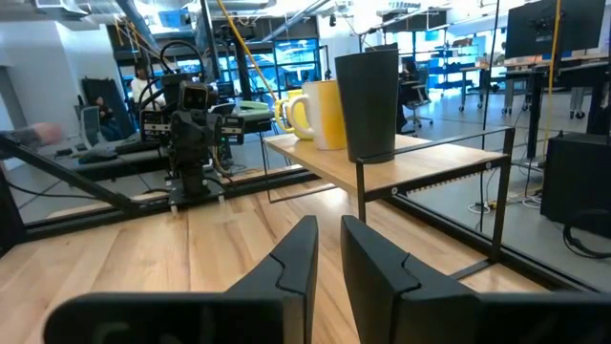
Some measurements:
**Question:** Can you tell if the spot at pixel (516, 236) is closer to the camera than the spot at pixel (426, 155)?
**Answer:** No.

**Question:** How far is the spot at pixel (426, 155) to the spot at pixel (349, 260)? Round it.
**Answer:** A straight line from the spot at pixel (426, 155) to the spot at pixel (349, 260) would be 13 inches long.

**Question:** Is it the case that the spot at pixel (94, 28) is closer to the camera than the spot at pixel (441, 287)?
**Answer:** No.

